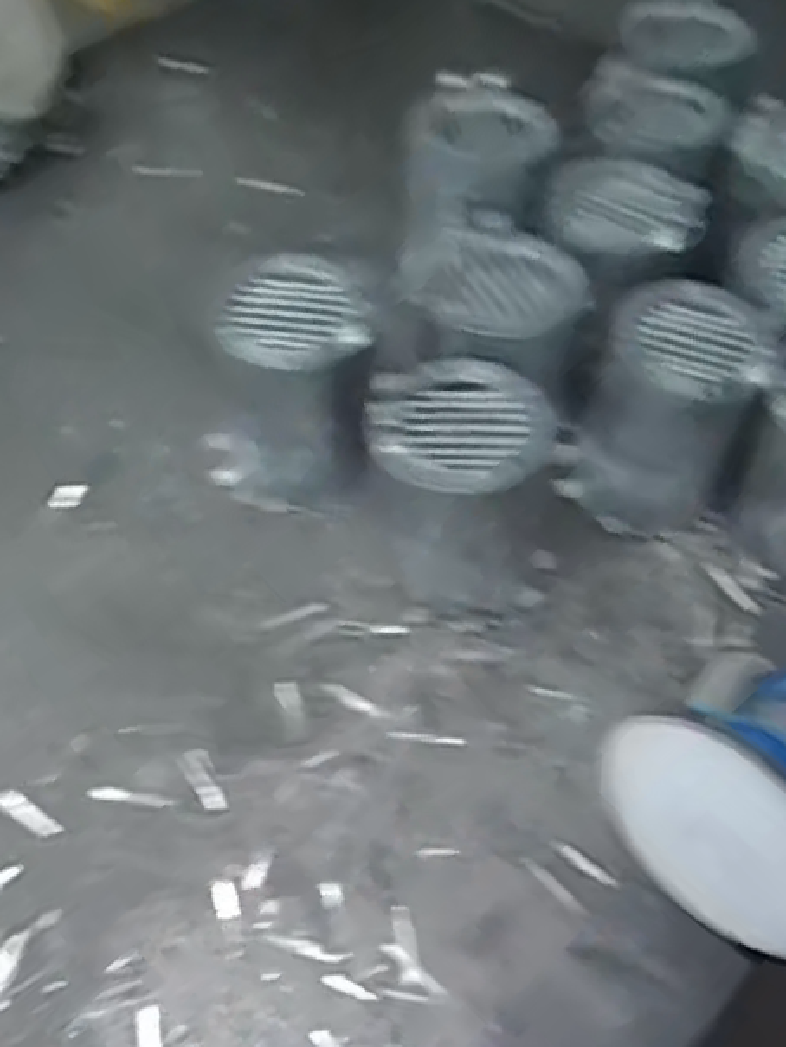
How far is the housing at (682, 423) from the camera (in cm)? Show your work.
Opposite edges: (721, 288), (604, 526)
Real size ~ 14.9 cm
Apparent size = sqrt((721 - 604)**2 + (526 - 288)**2) = 265 px
Focal length ~ 1110 px
Depth = focal length * real size / apparent size = 1110 * 14.9 / 265 = 62.4 cm
